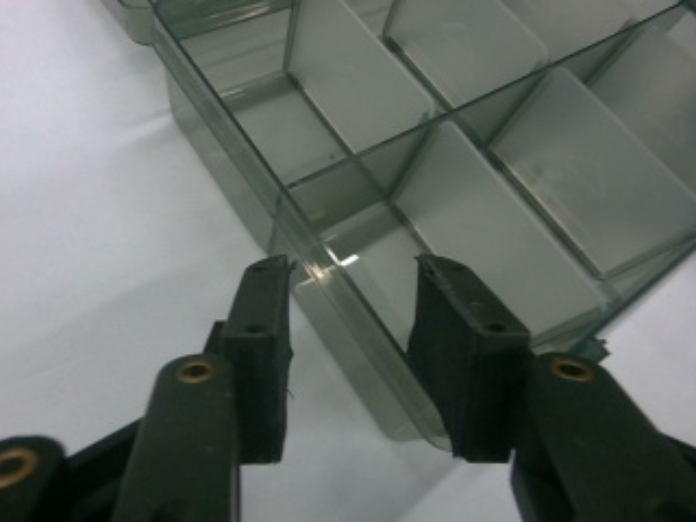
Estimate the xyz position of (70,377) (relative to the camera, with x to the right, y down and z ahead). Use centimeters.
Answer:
(-7.0, 3.0, 11.4)

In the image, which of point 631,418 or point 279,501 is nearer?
point 631,418

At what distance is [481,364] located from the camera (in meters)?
0.069

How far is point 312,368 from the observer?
0.430 ft

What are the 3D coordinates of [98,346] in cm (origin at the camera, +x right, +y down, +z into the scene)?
(-6.5, 2.3, 11.9)

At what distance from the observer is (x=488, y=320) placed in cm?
7.2

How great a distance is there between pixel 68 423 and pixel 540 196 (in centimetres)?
16.3

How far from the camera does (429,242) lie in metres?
0.153

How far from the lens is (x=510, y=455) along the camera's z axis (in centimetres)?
7.4

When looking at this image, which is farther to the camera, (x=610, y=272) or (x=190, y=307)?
(x=610, y=272)

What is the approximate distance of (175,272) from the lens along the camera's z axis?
0.133 meters

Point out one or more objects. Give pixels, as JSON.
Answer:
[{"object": "side wall", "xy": [333, 327]}]

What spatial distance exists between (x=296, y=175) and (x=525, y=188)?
0.274ft

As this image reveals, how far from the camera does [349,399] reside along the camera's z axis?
130mm

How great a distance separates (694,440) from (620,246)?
6.3 centimetres

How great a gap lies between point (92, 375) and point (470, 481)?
0.340 ft

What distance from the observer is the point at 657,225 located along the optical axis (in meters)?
0.142

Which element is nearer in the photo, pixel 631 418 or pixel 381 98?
pixel 631 418
